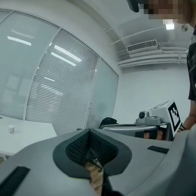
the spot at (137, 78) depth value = 2.0 m
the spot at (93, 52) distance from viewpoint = 1.3 m
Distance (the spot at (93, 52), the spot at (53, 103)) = 1.3 m
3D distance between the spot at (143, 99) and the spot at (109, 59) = 1.5 m
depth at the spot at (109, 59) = 1.7 m
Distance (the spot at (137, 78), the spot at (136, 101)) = 0.8 m
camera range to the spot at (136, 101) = 1.8 m
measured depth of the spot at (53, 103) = 0.8 m
